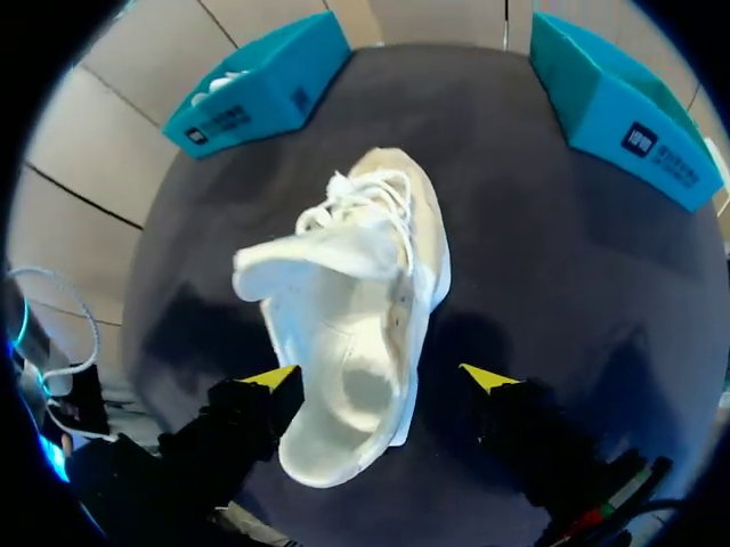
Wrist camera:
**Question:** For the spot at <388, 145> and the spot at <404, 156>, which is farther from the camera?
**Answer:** the spot at <388, 145>

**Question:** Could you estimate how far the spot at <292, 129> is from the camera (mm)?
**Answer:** approximately 324 mm

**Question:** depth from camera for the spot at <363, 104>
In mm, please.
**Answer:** approximately 308 mm

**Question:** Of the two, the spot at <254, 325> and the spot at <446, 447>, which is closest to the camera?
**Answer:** the spot at <446, 447>

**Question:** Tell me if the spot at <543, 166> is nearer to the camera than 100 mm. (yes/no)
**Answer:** no

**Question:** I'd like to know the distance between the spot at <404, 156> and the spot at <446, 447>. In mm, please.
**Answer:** approximately 280 mm

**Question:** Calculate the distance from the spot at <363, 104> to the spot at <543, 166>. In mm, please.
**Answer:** approximately 283 mm

